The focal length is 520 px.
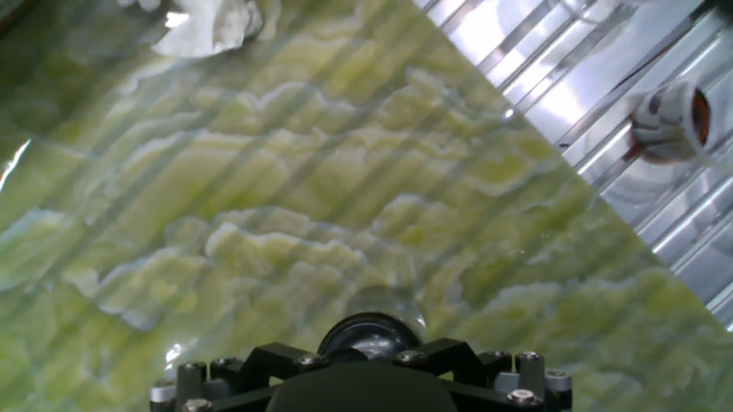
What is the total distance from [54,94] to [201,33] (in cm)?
12.9

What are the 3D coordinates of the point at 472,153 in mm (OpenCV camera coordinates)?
(75, -35, 378)

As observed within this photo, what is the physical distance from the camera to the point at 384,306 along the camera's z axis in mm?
388

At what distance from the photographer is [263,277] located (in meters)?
0.391

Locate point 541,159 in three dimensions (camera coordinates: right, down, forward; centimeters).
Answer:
(12.4, -3.0, 37.6)

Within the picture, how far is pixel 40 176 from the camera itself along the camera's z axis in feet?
1.291

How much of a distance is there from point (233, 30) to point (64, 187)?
176mm

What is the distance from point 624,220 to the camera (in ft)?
1.235

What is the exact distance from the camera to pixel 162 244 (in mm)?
393

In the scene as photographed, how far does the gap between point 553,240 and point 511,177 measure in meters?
0.056

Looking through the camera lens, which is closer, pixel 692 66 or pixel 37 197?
pixel 692 66

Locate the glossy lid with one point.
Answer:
[369, 335]

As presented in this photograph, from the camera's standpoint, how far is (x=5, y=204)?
0.396 metres

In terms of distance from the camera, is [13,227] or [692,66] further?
[13,227]

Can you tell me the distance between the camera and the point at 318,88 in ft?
1.248

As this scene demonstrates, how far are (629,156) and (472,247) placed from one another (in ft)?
0.427

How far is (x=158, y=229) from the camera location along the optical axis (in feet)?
1.287
